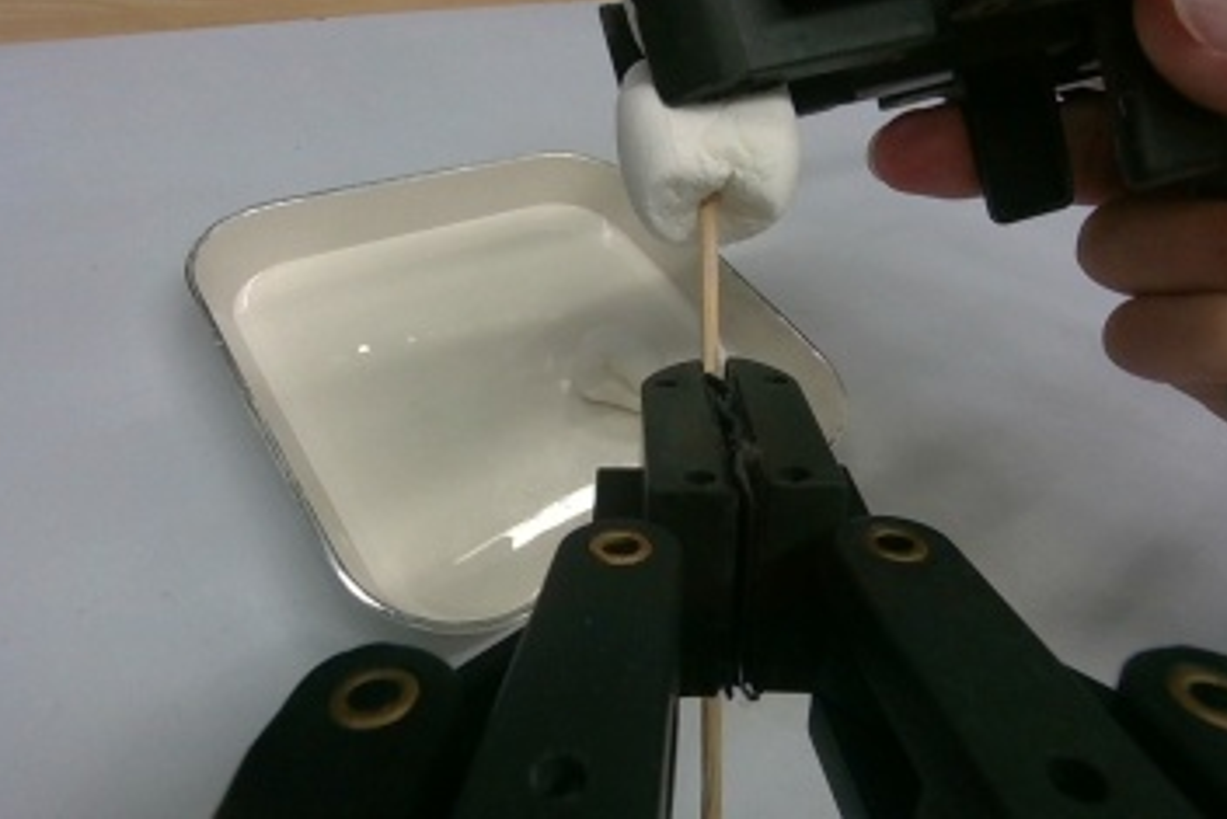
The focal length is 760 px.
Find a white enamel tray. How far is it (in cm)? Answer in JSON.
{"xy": [399, 444], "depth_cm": 19.7}
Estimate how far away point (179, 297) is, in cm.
21.6
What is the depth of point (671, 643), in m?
0.06
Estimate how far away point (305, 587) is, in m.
0.17
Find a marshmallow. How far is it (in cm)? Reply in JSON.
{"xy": [705, 155], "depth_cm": 8.8}
